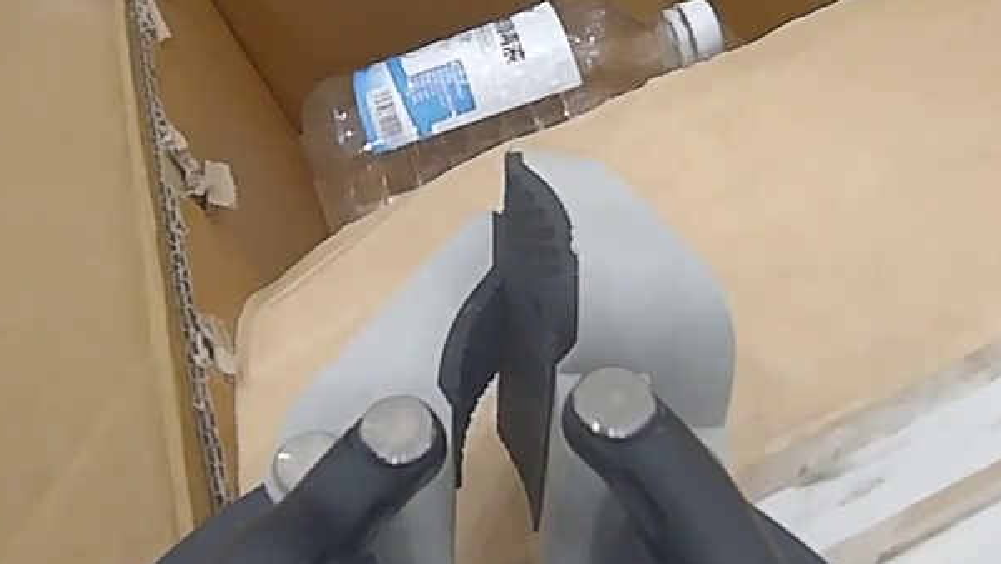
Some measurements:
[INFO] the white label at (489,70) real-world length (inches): 3.6
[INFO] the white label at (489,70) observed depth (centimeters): 33.4
